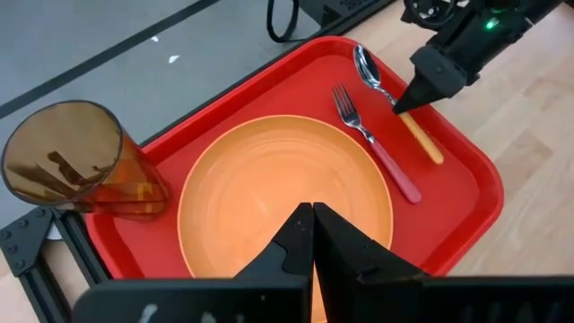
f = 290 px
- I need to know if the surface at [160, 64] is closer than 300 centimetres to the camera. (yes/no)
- yes
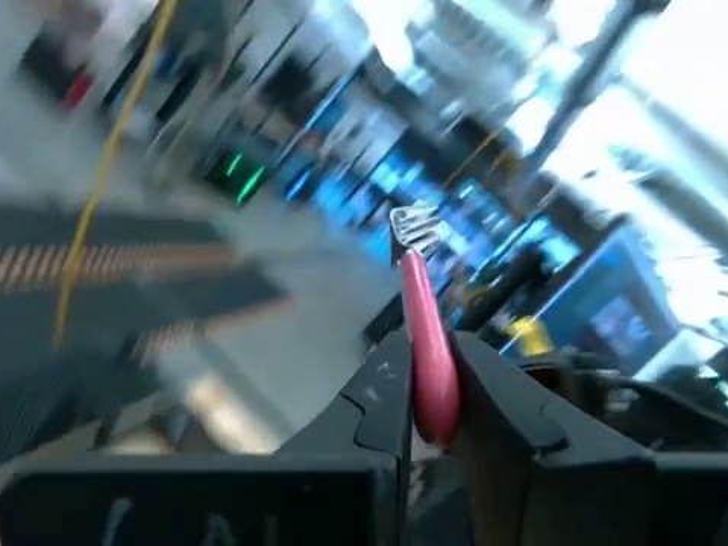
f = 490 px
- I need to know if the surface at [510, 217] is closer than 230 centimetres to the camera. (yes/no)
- no
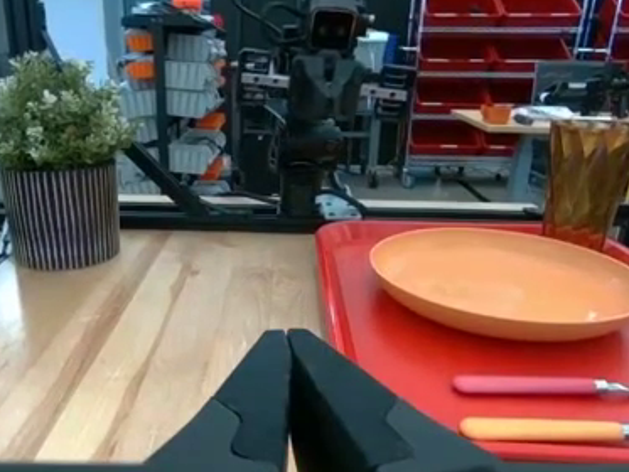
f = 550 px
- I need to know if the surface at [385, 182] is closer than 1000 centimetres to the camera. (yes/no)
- yes
